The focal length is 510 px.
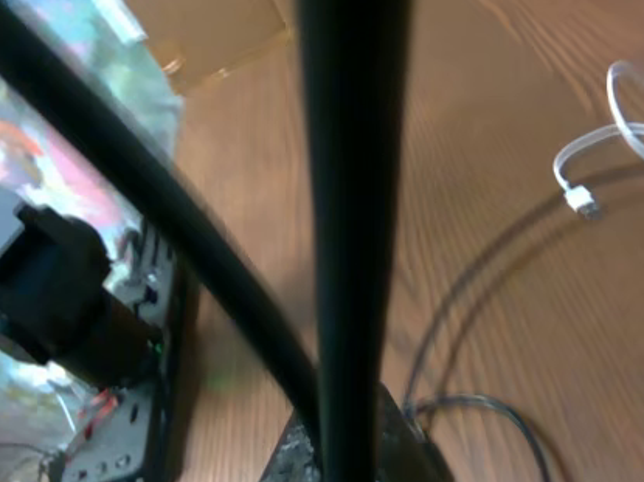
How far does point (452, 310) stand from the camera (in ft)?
1.11

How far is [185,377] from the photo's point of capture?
40.5cm

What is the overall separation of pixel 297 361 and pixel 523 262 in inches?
11.81

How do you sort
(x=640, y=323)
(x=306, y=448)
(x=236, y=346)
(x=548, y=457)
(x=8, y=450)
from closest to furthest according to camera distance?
(x=306, y=448)
(x=548, y=457)
(x=640, y=323)
(x=236, y=346)
(x=8, y=450)

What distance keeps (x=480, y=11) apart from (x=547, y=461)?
1.731 ft

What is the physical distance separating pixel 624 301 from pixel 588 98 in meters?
0.21

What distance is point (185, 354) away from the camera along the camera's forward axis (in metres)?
0.42

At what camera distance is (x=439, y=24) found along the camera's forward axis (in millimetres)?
625

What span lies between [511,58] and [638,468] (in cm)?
40.6

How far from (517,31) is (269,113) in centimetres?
30.7

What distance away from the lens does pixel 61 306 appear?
1.076 feet

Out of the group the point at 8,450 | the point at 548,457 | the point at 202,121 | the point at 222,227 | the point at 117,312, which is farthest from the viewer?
the point at 8,450

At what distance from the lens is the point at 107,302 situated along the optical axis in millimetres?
369

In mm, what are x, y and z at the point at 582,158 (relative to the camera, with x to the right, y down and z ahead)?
(200, -63, 381)

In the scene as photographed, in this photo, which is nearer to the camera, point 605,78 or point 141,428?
point 141,428

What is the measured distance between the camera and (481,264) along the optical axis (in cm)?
35.6

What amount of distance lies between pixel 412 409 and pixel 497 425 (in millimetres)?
51

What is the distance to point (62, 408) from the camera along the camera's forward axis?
143.0 cm

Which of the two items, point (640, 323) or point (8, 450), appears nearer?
point (640, 323)

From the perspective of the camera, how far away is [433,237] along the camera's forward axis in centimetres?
39.0

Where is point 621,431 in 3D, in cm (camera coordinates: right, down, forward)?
(15.2, 9.7, 24.9)

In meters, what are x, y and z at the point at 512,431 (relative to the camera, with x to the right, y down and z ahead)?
(0.105, 0.105, 0.271)
